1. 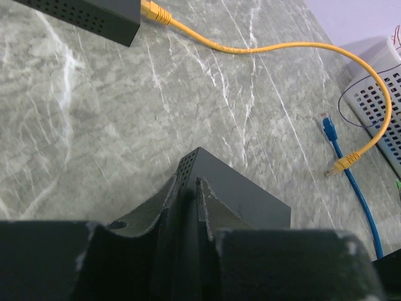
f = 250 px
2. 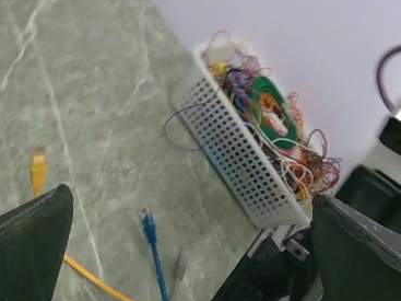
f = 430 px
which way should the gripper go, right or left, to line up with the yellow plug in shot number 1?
right
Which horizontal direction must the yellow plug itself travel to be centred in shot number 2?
right
